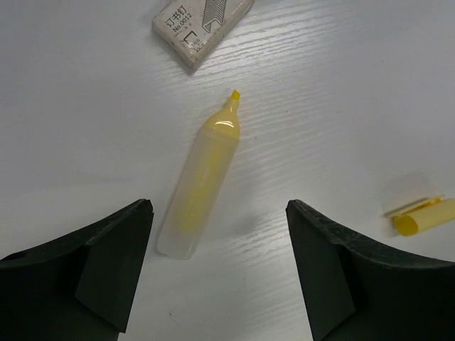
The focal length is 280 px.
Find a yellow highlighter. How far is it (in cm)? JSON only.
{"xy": [214, 148], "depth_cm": 16.0}
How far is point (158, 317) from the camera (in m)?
0.175
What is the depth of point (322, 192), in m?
0.186
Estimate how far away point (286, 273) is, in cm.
18.8
